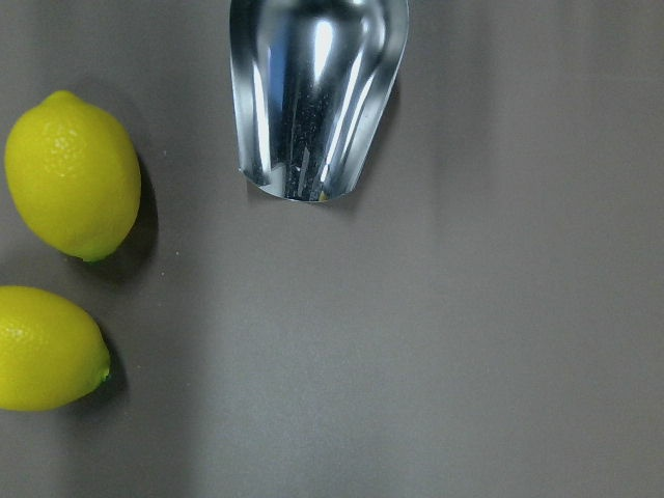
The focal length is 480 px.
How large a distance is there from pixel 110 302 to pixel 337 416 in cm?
16.8

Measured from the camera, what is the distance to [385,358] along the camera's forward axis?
32.3 centimetres

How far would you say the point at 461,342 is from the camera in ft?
1.062

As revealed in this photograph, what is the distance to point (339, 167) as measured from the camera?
11.18 inches

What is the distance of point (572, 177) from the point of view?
0.314 metres

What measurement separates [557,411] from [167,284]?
10.97 inches

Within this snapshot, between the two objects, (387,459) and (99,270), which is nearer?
(99,270)

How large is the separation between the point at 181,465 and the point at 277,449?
6.6 cm

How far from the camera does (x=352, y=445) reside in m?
0.329

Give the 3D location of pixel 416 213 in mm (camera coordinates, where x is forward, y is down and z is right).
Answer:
(312, -22, 54)

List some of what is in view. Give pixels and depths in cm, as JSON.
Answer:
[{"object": "metal scoop", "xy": [311, 94], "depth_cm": 27.6}]

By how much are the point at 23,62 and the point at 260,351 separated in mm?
233

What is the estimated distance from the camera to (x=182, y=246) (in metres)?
0.309

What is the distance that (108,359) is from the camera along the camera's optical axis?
0.293 metres

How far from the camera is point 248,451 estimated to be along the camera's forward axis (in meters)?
0.327

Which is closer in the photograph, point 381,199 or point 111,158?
point 111,158

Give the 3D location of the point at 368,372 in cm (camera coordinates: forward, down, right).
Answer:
(32.4, 8.5, 2.4)
